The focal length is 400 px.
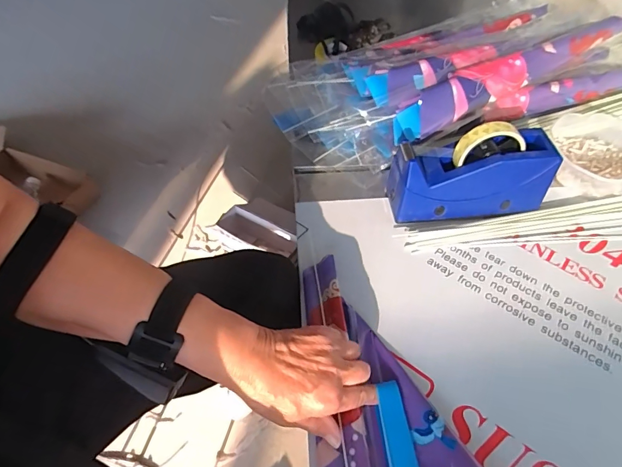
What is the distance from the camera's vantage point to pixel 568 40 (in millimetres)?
622

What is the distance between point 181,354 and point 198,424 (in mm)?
572

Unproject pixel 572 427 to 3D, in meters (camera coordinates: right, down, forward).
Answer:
(0.254, 0.189, 0.355)

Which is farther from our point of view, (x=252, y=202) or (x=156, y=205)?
(x=156, y=205)

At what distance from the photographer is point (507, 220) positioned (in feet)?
1.687

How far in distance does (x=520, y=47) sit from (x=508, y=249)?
324 mm

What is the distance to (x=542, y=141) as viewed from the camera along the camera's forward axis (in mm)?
479

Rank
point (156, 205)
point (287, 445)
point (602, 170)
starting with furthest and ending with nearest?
point (156, 205), point (287, 445), point (602, 170)

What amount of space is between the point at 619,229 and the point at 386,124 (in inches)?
13.86

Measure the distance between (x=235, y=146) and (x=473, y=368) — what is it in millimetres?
1120

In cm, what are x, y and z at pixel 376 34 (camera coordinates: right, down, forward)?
(13.1, -38.5, 78.1)

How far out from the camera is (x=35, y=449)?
0.326 meters

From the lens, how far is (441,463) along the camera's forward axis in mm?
340

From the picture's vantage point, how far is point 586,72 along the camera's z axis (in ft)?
2.150

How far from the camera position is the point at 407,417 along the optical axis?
0.374 meters

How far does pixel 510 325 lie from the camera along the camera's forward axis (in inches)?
16.81

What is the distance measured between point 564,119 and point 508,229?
258 millimetres

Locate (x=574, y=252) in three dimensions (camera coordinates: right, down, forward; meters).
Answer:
(0.343, 0.025, 0.484)

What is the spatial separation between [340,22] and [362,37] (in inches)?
2.97

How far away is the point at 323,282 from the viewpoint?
465mm

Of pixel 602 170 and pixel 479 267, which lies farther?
pixel 602 170

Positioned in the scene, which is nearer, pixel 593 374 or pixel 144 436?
pixel 593 374

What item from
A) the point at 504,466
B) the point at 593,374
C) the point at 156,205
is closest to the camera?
the point at 504,466
